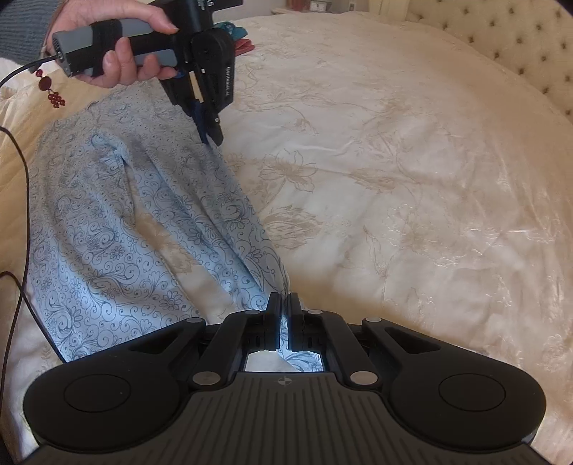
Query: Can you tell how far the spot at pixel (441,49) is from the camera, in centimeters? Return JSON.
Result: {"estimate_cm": 73.0}
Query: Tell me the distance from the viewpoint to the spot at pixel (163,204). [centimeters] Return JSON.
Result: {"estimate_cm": 26.3}
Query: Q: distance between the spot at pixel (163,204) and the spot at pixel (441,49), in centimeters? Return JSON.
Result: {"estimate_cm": 115.8}
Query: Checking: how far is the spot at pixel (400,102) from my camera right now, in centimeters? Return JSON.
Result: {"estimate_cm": 42.6}
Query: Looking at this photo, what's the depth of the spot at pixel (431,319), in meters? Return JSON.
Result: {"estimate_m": 0.214}
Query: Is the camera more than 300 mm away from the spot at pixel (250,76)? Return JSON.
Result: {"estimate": true}
